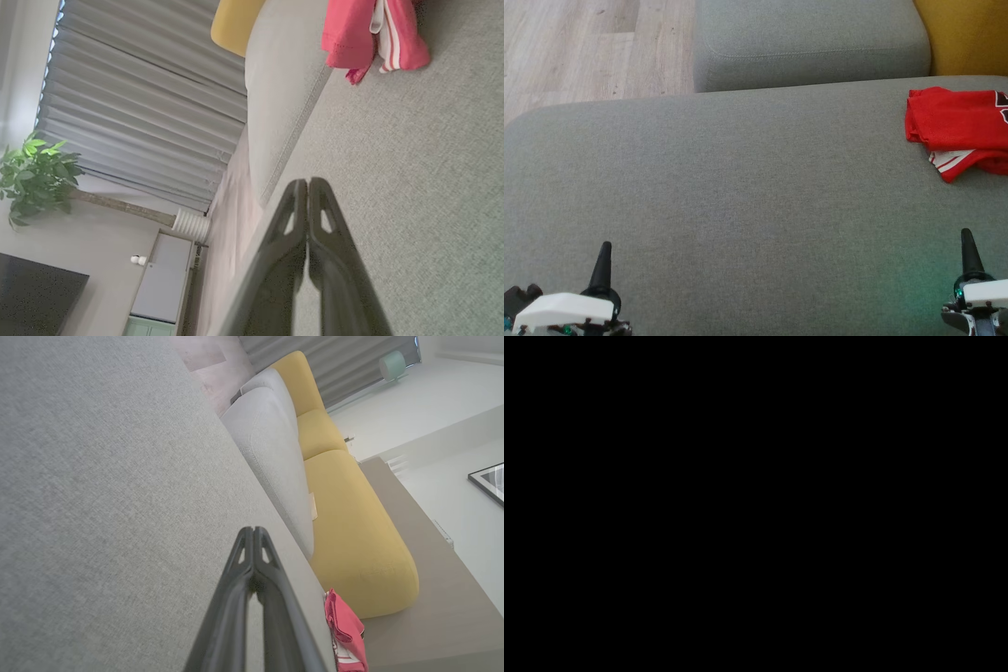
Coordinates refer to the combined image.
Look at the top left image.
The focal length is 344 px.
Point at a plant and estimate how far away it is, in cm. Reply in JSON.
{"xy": [34, 176], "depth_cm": 305.1}
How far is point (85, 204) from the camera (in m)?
3.517
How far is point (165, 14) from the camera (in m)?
3.460
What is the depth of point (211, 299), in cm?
241.8
